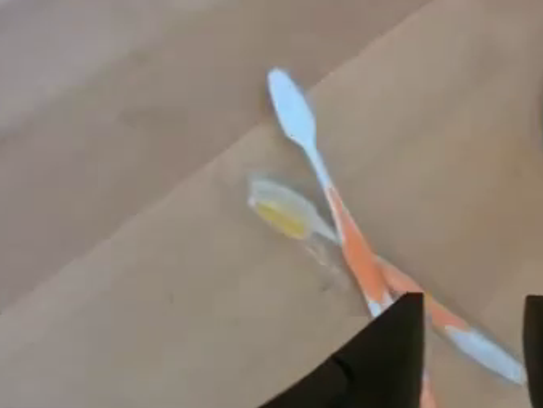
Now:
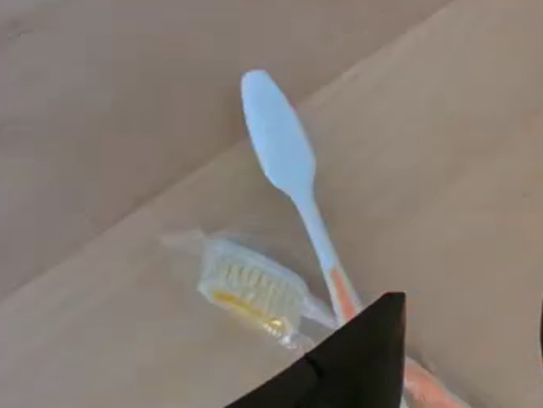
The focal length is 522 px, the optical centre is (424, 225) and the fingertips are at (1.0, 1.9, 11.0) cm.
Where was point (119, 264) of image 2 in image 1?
[201, 193]
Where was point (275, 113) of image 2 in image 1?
[290, 93]
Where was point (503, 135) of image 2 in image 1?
[442, 109]
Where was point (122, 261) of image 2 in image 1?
[203, 191]
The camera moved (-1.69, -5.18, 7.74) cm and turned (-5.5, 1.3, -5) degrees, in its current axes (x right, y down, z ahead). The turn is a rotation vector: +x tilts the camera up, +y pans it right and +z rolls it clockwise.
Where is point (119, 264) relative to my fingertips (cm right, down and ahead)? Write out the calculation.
Match in image 1: (201, 193)
Lens distortion: small
With the camera's turn undone = (201, 193) rotated by (5.5, -1.3, 5) degrees = (190, 121)
Parallax in y = 121 − 264 = -143 px
Pixels from centre = 121 − 225 = -104 px
Depth = (focal length × move down − pixels from centre × move ahead) / parallax = (522 × (-5.18) − (-104) × 7.74) / (-143) = (-2703.96 − (-804.96)) / (-143) = -1899 / (-143) = 13.3 cm
Right of the camera = (x − centre x) × depth / focal length = (119 − 424) × 13.3 / 522 = -7.8 cm
Down from the camera = (y − centre y) × depth / focal length = (264 − 225) × 13.3 / 522 = 1.0 cm
Offset = (right, down, depth) − fingertips = (-7.8, 1.0, 13.3) − (1.0, 1.9, 11.0) = (-8.8, -0.9, 2.3) cm
Between the fingers? no
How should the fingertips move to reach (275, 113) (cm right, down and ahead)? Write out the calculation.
Match in image 1: (290, 93)
Lens distortion: small
With the camera's turn undone = (290, 93) rotated by (5.5, -1.3, 5) degrees = (288, 25)
Parallax in y = 25 − 113 = -88 px
Pixels from centre = 25 − 225 = -200 px
Depth = (focal length × move down − pixels from centre × move ahead) / parallax = (522 × (-5.18) − (-200) × 7.74) / (-88) = (-2703.96 − (-1548)) / (-88) = -1155.96 / (-88) = 13.1 cm
Right of the camera = (x − centre x) × depth / focal length = (275 − 424) × 13.1 / 522 = -3.7 cm
Down from the camera = (y − centre y) × depth / focal length = (113 − 225) × 13.1 / 522 = -2.8 cm
Offset = (right, down, depth) − fingertips = (-3.7, -2.8, 13.1) − (1.0, 1.9, 11.0) = (-4.7, -4.7, 2.1) cm
Between the fingers? no
